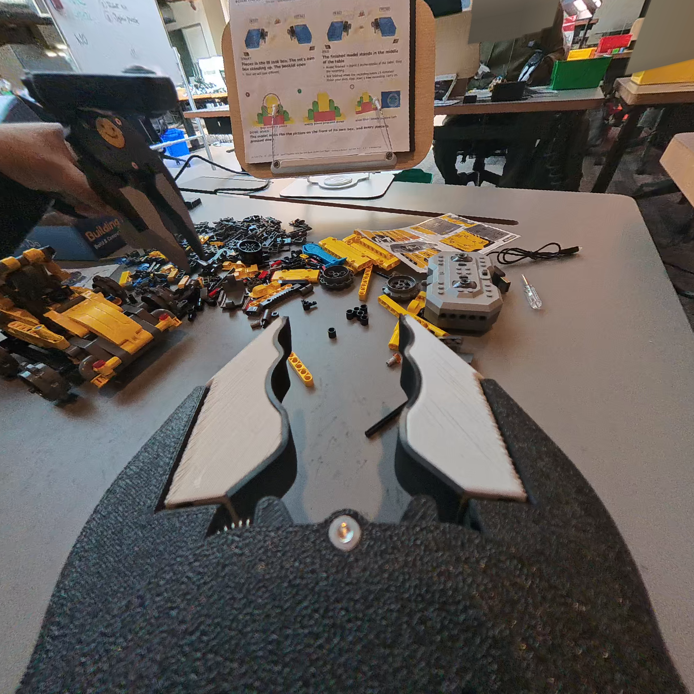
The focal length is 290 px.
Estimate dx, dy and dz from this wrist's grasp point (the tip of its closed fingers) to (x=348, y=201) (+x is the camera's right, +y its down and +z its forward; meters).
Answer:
(0.003, -0.268, 0.409)

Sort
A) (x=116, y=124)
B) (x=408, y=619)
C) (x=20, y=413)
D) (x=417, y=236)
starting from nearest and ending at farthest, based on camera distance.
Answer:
1. (x=408, y=619)
2. (x=20, y=413)
3. (x=116, y=124)
4. (x=417, y=236)

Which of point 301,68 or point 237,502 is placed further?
point 301,68

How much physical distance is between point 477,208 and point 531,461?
0.519 meters

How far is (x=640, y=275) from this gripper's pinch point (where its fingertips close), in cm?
35.8

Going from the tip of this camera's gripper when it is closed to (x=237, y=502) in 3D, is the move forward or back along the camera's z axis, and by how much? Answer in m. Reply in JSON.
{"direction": "back", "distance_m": 0.090}

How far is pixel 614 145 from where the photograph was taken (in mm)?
1405

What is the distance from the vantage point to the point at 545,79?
1.622 meters

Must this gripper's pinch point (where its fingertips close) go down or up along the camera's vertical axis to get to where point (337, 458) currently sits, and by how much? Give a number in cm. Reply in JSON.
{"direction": "down", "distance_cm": 8.7}

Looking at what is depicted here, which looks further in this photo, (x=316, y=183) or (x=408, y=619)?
(x=316, y=183)

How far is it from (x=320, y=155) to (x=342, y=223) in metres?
0.129

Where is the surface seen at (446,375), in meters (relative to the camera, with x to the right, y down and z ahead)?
(0.033, 0.009, 0.096)

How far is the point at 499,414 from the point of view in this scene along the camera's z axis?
0.081 meters

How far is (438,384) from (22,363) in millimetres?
301

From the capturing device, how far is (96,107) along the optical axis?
25.5cm

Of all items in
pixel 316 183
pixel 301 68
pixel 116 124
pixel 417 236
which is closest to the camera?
pixel 116 124

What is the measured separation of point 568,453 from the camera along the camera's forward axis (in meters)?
0.182

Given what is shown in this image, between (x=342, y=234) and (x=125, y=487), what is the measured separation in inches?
17.50

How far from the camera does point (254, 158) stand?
505mm

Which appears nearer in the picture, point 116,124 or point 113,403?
point 113,403

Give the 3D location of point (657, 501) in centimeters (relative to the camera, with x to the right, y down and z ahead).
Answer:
(17.0, 8.4, 15.9)

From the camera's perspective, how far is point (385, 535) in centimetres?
5.1

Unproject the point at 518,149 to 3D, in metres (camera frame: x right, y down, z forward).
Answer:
(0.910, -1.051, 1.548)

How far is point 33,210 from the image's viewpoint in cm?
30.4

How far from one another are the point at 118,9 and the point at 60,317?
363.0cm

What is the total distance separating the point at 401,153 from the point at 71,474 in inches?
22.99

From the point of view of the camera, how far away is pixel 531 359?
0.788ft
